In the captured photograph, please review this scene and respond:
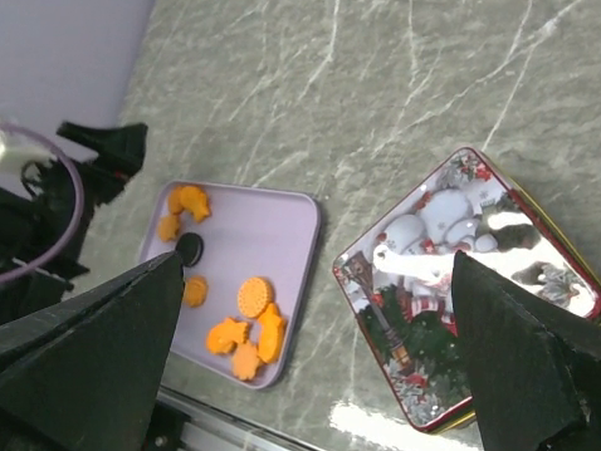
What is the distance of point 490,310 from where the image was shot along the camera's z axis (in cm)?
10.9

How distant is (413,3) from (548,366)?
56.0 centimetres

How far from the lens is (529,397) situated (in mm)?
88

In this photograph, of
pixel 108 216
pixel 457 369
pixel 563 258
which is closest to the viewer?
pixel 563 258

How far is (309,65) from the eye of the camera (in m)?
0.63

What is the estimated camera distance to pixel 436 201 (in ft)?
1.32

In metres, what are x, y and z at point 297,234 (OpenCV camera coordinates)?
(-0.003, 0.010, 0.569)

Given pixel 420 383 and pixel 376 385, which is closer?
pixel 420 383

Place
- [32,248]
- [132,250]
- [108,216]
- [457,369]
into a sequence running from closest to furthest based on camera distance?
[457,369] < [32,248] < [132,250] < [108,216]

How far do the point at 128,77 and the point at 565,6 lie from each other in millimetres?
766

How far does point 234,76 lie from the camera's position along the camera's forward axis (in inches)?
28.67

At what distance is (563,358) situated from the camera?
7.6cm

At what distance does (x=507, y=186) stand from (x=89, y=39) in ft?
2.63

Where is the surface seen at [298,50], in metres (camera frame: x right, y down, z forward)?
(-0.002, -0.235, 0.656)

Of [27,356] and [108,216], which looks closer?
[27,356]

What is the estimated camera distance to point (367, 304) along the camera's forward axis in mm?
421

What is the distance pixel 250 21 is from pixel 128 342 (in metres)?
0.71

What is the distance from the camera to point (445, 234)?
1.283 ft

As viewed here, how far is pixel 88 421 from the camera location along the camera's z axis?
9.9 cm

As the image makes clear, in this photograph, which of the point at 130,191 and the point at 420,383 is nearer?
the point at 420,383

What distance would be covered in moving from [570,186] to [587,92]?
0.09m

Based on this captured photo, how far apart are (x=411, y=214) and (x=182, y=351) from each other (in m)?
0.36

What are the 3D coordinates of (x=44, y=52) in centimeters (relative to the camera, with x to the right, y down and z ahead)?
(-42.4, -28.8, 82.9)
